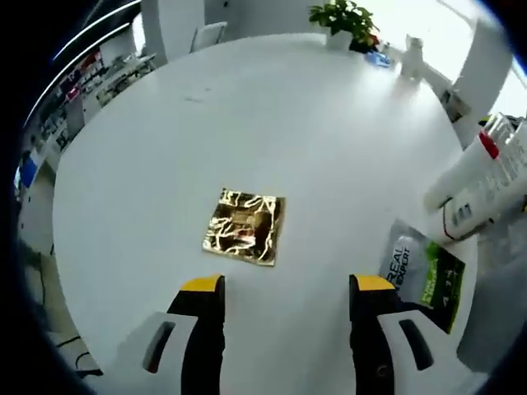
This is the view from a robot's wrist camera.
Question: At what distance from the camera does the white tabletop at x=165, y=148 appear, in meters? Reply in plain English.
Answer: The estimated depth of the white tabletop at x=165, y=148 from the camera is 0.194 m.

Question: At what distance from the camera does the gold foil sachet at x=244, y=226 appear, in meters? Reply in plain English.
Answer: The estimated depth of the gold foil sachet at x=244, y=226 from the camera is 0.150 m.

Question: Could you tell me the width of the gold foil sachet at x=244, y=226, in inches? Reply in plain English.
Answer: The gold foil sachet at x=244, y=226 is roughly 2.5 in across.

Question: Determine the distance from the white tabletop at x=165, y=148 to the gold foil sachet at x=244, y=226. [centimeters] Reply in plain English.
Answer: The white tabletop at x=165, y=148 and the gold foil sachet at x=244, y=226 are 16.7 cm apart.

